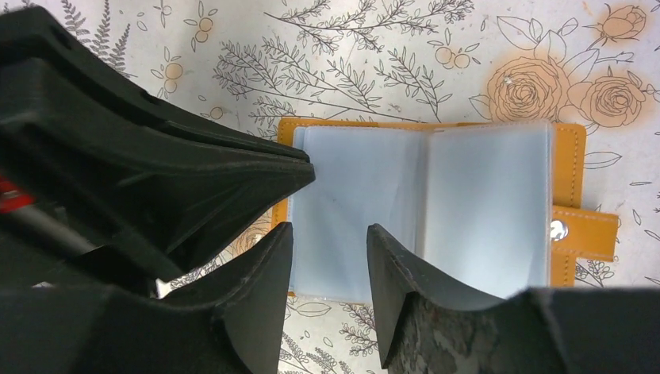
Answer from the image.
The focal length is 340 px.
Q: Does pixel (543, 154) sit beyond the 60 mm mark from the camera?
A: Yes
Q: Does pixel (338, 15) sit beyond the 90 mm mark from the camera?
A: Yes
Q: Does pixel (393, 279) sit beyond the 160 mm mark from the camera?
A: No
Q: Does pixel (631, 129) sit beyond the 350 mm mark from the camera?
A: No
Q: Does pixel (119, 248) sit beyond the 50 mm mark from the camera?
A: Yes
Q: Does pixel (231, 137) sit beyond the 73 mm mark from the camera?
A: Yes
